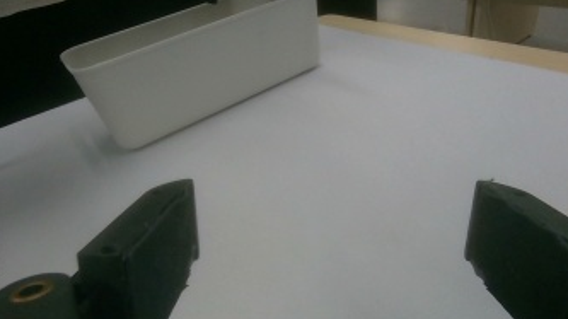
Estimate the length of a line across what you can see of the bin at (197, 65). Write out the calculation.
Physical span ≈ 25.9 cm
Edge pixels: (91, 102), (318, 23)
Apparent span = sqrt((318 - 91)^2 + (102 - 23)^2) = 240 px
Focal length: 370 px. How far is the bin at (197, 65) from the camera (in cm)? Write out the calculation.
Depth = focal length * physical span / apparent span = 370 * 25.9 / 240 = 39.9 cm
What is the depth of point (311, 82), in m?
0.443
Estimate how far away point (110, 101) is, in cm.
34.7
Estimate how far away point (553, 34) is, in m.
2.066
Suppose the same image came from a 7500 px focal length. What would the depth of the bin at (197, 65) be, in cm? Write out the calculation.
Depth = focal length * physical span / apparent span = 7500 * 25.9 / 240 = 809.4 cm
